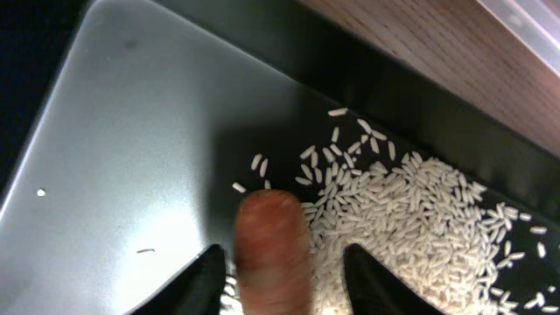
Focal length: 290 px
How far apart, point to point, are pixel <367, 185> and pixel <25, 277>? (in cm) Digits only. 13.9
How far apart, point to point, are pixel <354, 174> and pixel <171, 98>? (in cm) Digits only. 7.6
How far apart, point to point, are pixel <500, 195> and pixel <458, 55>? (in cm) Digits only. 6.1
